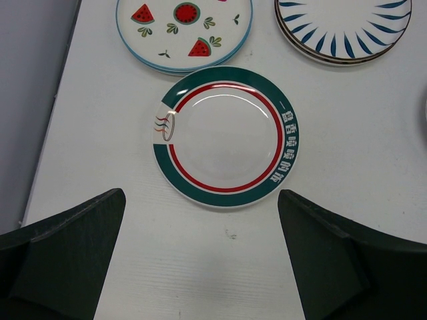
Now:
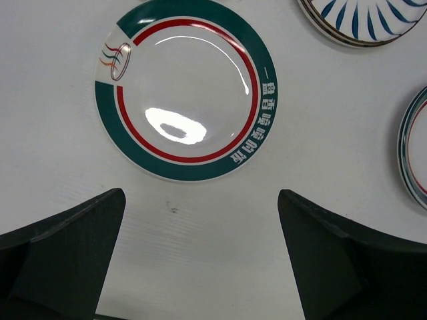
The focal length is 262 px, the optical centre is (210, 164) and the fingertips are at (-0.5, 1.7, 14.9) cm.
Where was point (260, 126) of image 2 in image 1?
[289, 148]
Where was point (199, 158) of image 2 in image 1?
[244, 185]
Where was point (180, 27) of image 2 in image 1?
[206, 91]
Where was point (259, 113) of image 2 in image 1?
[286, 138]
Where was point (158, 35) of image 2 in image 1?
[192, 101]
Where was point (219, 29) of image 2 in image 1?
[235, 83]
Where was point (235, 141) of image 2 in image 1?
[271, 165]
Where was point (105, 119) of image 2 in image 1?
[164, 170]
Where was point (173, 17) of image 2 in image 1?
[200, 86]
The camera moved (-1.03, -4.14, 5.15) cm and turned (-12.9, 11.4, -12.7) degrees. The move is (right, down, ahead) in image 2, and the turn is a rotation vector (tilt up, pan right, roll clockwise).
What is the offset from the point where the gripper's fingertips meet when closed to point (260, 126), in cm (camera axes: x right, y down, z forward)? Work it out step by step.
Same point in image 1: (289, 148)
Lens distortion: small
With the camera's turn undone = (289, 148) rotated by (12.9, -11.4, 12.7) degrees = (245, 101)
Parallax in y = 101 - 126 = -25 px
Pixels from centre = 101 - 164 = -63 px
Depth = (focal length · move down - pixels from centre · move ahead) / parallax = (262 · (-4.14) - (-63) · 5.15) / (-25) = (-1084.68 - (-324.45)) / (-25) = -760.23 / (-25) = 30.4 cm
Right of the camera = (x - centre x) · depth / focal length = (260 - 210) · 30.4 / 262 = 5.8 cm
Down from the camera = (y - centre y) · depth / focal length = (126 - 164) · 30.4 / 262 = -4.4 cm
From the fingertips = (right, down, depth) - fingertips = (5.8, -4.4, 30.4) - (-0.5, 1.7, 14.9) = (6.3, -6.1, 15.5) cm
Between the fingers? no
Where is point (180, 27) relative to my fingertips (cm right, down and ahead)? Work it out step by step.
Same point in image 1: (206, 91)
Lens distortion: small, but the point shifts too little to triangulate reliably
Depth ≈ 28.5 cm
Right of the camera ≈ -3.4 cm
Down from the camera ≈ -15.1 cm
From the fingertips = (right, down, depth) - fingertips = (-3.4, -15.1, 28.5) - (-0.5, 1.7, 14.9) = (-2.9, -16.8, 13.6) cm
Between the fingers? no
